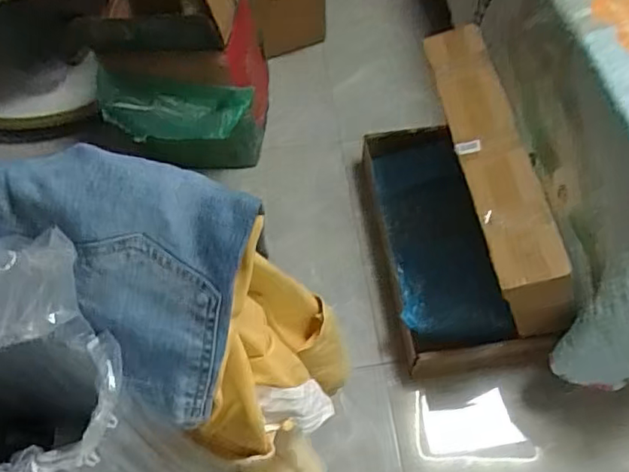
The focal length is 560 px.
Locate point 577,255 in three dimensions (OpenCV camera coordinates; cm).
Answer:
(47.7, 3.5, 100.0)

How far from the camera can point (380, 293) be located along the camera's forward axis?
4.033ft

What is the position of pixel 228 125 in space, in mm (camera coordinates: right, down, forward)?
(-180, -230, 1183)

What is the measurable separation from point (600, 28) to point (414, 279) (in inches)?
22.04

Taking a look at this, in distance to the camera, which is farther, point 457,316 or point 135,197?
point 457,316

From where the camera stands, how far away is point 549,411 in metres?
1.101

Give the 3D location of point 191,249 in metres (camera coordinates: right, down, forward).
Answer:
(-0.074, 0.008, 0.341)

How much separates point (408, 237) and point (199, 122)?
20.55 inches

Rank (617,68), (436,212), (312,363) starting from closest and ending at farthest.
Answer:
(312,363), (617,68), (436,212)

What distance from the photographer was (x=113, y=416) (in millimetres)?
337

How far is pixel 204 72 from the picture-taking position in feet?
3.856

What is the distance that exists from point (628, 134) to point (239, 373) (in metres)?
0.732

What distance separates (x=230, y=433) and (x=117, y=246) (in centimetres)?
23.6

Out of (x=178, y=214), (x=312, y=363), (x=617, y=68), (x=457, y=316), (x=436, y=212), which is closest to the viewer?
(x=178, y=214)

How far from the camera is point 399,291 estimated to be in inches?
45.63

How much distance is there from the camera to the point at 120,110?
1.299m

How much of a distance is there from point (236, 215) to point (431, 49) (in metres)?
0.862

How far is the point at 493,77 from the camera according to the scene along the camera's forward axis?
1.049 meters

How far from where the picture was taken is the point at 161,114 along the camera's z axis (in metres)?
1.260

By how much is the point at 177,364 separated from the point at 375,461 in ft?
2.680

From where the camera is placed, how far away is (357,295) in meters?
1.241

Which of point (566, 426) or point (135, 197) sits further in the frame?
point (566, 426)
